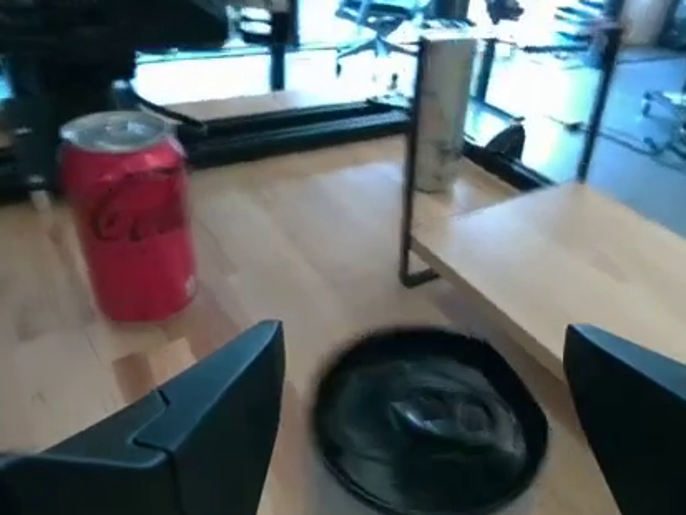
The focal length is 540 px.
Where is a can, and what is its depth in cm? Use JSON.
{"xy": [123, 176], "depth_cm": 29.0}
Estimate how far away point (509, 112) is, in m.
3.375
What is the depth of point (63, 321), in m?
0.345
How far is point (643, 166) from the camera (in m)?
2.859
